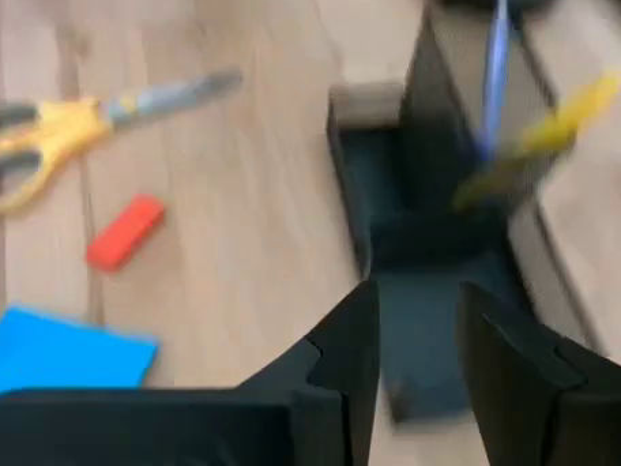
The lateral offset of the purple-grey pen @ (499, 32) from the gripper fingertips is 6.3 cm right.
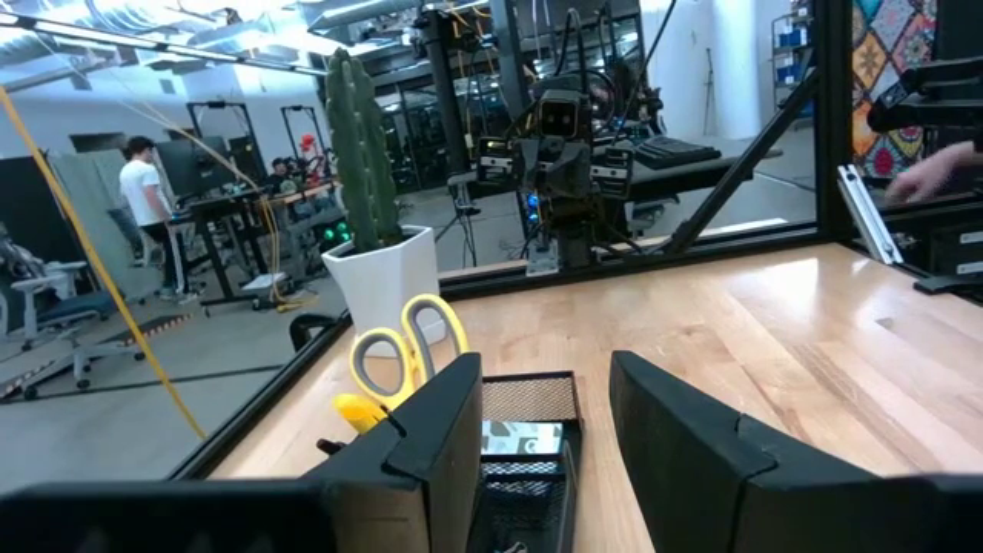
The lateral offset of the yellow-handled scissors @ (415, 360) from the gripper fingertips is 6.1 cm left.
